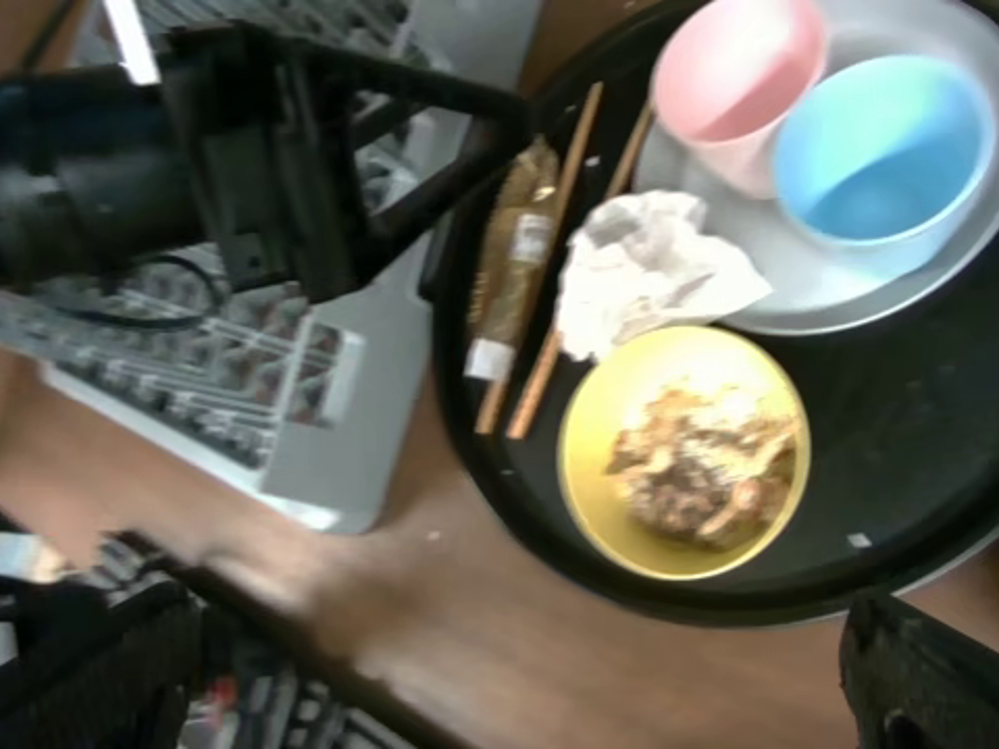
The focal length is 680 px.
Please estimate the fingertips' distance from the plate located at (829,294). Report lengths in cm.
30.1cm.
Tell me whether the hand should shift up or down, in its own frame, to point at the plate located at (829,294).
Down.
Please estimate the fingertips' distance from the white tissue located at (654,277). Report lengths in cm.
26.6cm.
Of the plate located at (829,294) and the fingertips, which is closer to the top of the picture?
The plate located at (829,294).
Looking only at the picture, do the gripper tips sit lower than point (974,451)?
Yes.
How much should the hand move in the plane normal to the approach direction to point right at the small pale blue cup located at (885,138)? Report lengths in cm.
Right by 15.8cm, up by 4.3cm.
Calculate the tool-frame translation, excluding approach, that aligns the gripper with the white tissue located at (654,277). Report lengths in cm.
Right by 6.7cm, down by 2.6cm.
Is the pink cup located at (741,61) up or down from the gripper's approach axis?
Up.
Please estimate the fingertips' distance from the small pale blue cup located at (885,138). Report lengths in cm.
28.6cm.
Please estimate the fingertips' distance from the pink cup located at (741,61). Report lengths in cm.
29.8cm.
